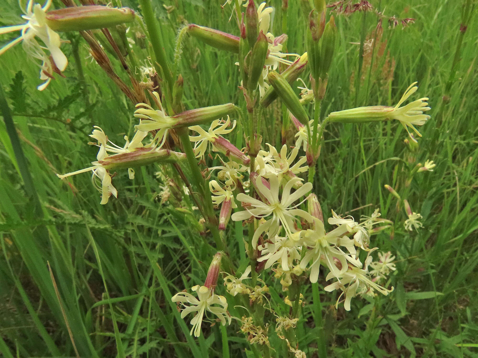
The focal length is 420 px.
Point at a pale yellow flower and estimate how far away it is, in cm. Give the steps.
Pixel: (202, 306)
Opposite edges: (171, 298), (230, 315)
Apparent span = √((230 - 171)² + (315 - 298)²) = 61 px
Physical span ≈ 1.8 cm
Depth = focal length × physical span / apparent span = 420 × 1.8 / 61 = 12.4 cm
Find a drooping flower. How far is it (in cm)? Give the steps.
Pixel: (389, 112)
Opposite edges: (328, 117), (429, 108)
Apparent span = √((429 - 328)² + (117 - 108)²) = 101 px
Physical span ≈ 3.1 cm
Depth = focal length × physical span / apparent span = 420 × 3.1 / 101 = 12.9 cm
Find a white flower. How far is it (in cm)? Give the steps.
Pixel: (274, 207)
Opposite edges: (233, 220), (311, 188)
Apparent span = √((311 - 233)² + (220 - 188)²) = 84 px
Physical span ≈ 2.2 cm
Depth = focal length × physical span / apparent span = 420 × 2.2 / 84 = 11.0 cm
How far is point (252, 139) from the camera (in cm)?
11.5
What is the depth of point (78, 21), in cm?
10.1
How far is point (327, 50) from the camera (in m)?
0.11
